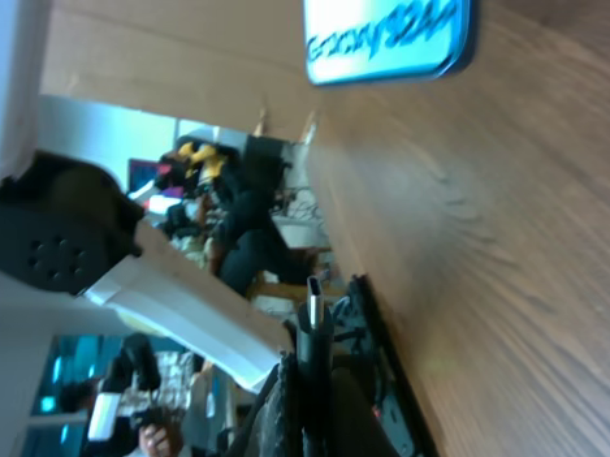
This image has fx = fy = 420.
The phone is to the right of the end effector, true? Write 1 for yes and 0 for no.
1
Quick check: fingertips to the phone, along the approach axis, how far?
roughly 6.3 cm
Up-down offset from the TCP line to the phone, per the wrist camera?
up: 7.1 cm
